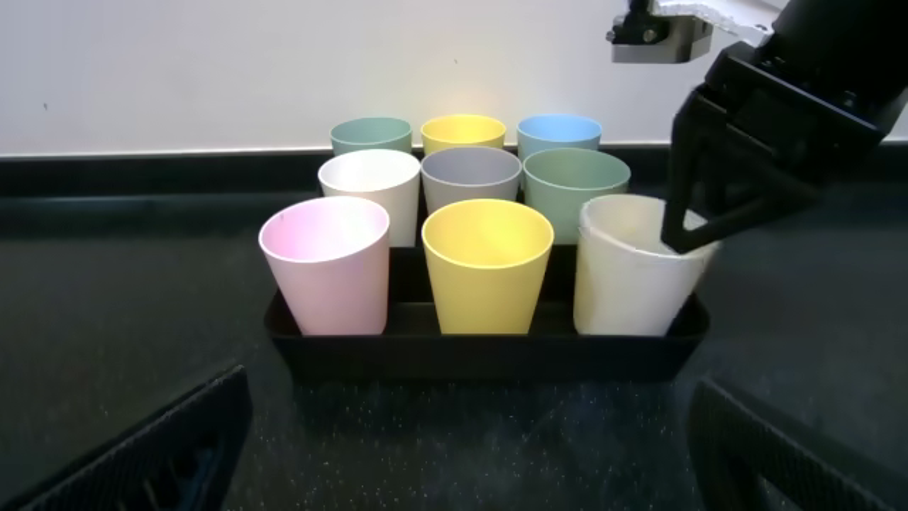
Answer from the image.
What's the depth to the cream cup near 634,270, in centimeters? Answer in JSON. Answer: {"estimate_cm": 23.9}
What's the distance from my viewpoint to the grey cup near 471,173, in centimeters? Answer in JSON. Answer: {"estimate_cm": 37.1}
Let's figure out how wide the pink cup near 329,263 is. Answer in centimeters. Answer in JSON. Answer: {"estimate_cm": 6.7}
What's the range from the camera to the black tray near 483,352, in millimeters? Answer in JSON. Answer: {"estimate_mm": 265}
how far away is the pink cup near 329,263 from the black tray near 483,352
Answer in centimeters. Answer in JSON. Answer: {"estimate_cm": 10.0}
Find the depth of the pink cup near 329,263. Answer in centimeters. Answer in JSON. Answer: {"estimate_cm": 24.1}
